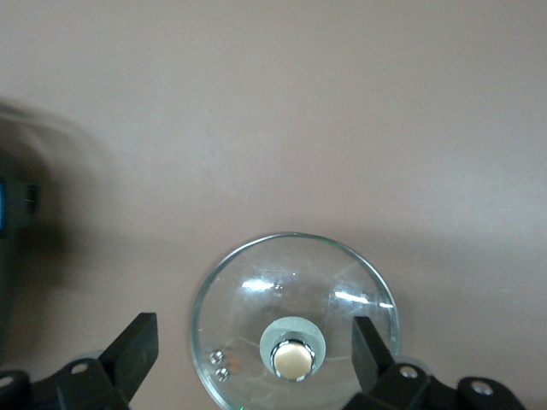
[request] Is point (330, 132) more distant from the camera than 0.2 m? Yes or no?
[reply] Yes
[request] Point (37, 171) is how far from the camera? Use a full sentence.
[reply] The z-distance from the camera to point (37, 171) is 0.387 m.
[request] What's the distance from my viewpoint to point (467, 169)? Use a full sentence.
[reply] The depth of point (467, 169) is 0.370 m.
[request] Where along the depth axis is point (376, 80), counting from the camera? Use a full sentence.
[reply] Seen from the camera, point (376, 80) lies at a depth of 0.369 m.
